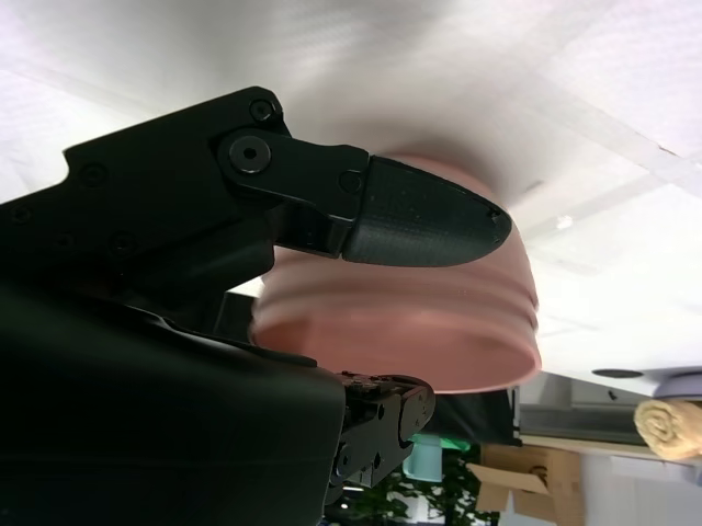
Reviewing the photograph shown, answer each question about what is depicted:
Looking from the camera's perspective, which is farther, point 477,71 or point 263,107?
point 477,71

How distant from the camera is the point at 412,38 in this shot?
14.0 centimetres

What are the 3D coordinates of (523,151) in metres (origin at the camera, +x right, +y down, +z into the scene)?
(0.074, -0.050, 0.188)

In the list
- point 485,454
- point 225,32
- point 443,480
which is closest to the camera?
point 225,32

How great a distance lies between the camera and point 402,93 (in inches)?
6.42

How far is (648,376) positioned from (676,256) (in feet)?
1.173

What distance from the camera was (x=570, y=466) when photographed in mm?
1812

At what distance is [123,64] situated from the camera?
163mm

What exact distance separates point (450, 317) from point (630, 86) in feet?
0.333

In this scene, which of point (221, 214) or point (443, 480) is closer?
point (221, 214)

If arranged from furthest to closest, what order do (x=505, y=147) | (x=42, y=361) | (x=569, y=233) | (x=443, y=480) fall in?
1. (x=443, y=480)
2. (x=569, y=233)
3. (x=505, y=147)
4. (x=42, y=361)

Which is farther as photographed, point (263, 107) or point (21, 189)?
point (21, 189)

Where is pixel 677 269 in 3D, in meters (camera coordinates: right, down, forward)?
(0.209, 0.002, 0.276)

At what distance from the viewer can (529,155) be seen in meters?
0.189

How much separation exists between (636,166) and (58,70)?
244 millimetres

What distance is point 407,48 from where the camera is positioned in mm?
144

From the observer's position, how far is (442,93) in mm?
161

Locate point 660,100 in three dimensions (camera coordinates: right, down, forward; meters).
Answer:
(0.108, -0.059, 0.151)

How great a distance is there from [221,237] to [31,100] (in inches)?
7.04

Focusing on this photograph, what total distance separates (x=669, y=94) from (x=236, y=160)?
15.3 cm

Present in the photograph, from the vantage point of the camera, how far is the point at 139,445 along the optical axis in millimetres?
56

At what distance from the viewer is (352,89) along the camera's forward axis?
0.164 metres

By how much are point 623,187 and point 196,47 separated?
0.639ft
